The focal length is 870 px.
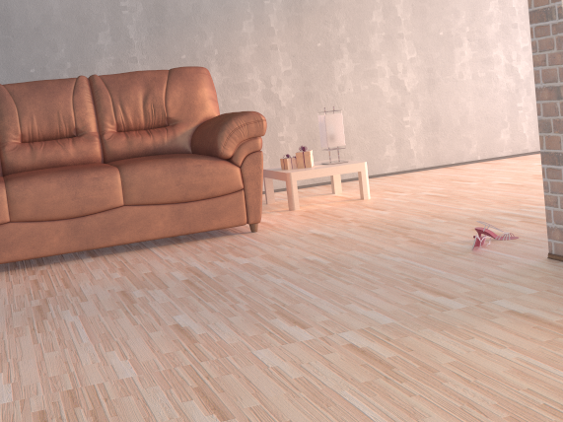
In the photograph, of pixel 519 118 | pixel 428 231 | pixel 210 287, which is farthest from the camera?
pixel 519 118

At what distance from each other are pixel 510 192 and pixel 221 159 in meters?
1.76

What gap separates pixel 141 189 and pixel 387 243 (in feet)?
4.37

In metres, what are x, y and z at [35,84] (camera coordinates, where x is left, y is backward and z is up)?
(1.44, -5.09, 0.74)

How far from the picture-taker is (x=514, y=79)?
716 centimetres

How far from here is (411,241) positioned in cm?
398

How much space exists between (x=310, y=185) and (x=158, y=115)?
1.78 metres

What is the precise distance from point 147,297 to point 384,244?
1149 millimetres

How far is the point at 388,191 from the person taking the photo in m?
5.86

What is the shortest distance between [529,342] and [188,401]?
0.91 m

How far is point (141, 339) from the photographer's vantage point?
2821 millimetres

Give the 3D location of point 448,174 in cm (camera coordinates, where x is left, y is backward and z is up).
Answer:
(-125, -652, 28)

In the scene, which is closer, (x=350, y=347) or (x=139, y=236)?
(x=350, y=347)

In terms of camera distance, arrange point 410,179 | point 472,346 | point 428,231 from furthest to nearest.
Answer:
point 410,179, point 428,231, point 472,346

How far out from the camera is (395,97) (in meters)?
6.83

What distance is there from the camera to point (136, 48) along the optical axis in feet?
20.2

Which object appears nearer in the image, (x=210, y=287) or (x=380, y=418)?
(x=380, y=418)

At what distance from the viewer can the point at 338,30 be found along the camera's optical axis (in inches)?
261

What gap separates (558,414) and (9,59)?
4.94 metres

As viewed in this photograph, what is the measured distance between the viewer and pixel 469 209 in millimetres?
4711

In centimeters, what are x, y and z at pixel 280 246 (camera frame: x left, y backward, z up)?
(0, -424, -17)

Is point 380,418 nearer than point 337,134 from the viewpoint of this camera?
Yes

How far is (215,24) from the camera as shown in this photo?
20.8 feet
